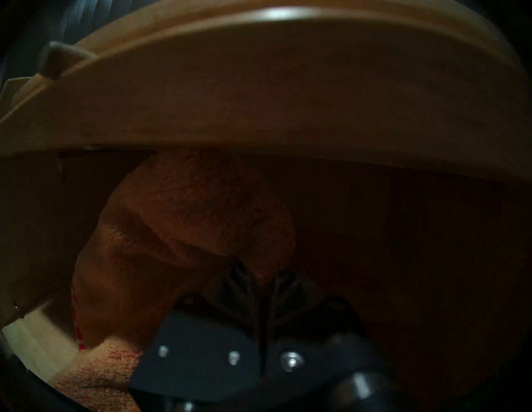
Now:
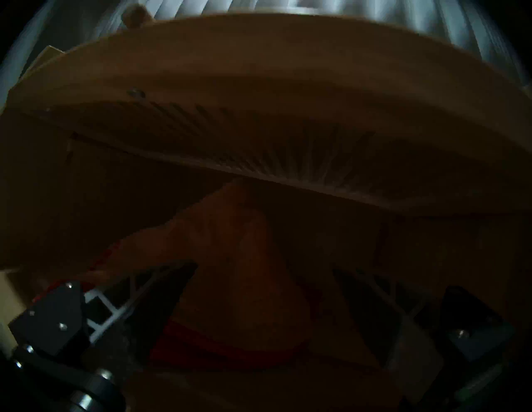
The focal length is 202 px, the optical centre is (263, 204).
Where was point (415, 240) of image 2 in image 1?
[435, 193]
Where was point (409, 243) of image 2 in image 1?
[428, 194]
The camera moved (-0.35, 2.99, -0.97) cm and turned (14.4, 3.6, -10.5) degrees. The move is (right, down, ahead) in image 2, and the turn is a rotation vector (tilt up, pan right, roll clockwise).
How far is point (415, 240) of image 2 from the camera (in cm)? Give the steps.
In image 1: (435, 193)
Lens distortion: too large to triangulate
Estimated depth ≈ 20.8 cm
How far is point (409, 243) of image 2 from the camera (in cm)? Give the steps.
In image 1: (428, 194)
Lens distortion: too large to triangulate
Estimated depth ≈ 22.3 cm
